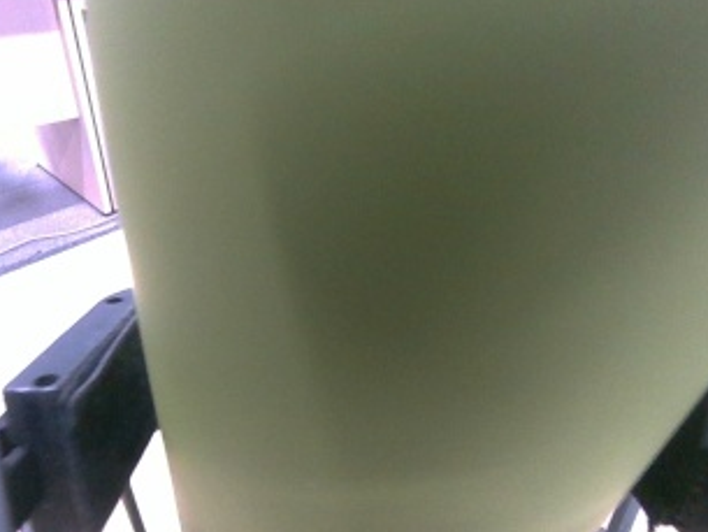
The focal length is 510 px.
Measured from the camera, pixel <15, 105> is 1.23 metres away.
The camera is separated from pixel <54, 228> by 1.47 metres.
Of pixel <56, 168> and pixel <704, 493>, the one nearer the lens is pixel <704, 493>.
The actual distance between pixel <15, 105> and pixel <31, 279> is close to 1.22 metres.
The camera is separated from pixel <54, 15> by 1.19 metres.
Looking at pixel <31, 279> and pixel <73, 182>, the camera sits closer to pixel <31, 279>.
